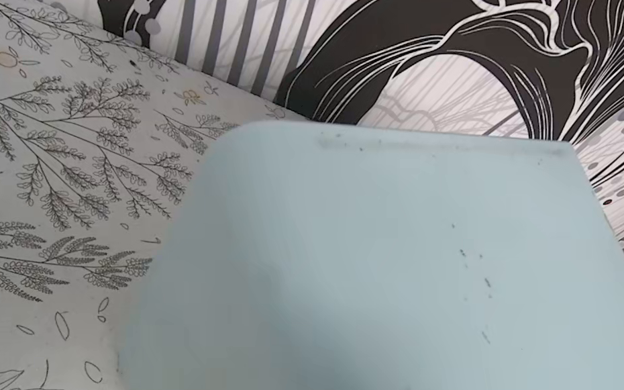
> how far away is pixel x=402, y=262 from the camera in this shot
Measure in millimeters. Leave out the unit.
109
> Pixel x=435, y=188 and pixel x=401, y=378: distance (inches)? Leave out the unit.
2
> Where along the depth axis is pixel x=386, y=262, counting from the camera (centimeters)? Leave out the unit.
11
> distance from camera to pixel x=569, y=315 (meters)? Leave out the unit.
0.13
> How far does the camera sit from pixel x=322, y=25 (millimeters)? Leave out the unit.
326
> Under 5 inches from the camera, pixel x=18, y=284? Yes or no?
no
